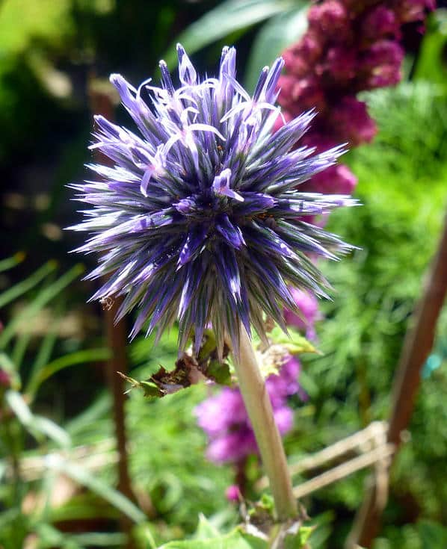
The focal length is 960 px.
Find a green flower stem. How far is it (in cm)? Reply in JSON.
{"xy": [265, 428], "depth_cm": 13.9}
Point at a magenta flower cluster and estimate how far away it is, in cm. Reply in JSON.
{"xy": [236, 419], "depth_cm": 20.7}
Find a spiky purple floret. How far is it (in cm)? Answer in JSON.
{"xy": [205, 204], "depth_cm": 13.6}
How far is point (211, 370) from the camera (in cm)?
13.7
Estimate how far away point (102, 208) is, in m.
0.140
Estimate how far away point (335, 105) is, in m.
0.172
